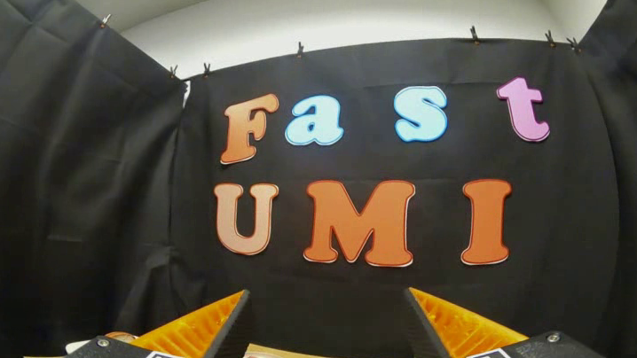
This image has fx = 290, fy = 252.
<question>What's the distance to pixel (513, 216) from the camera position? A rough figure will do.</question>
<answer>around 766 millimeters</answer>
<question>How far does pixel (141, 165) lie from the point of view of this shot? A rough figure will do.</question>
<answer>around 1166 millimeters</answer>
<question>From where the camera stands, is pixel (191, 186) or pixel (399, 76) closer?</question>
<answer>pixel (399, 76)</answer>
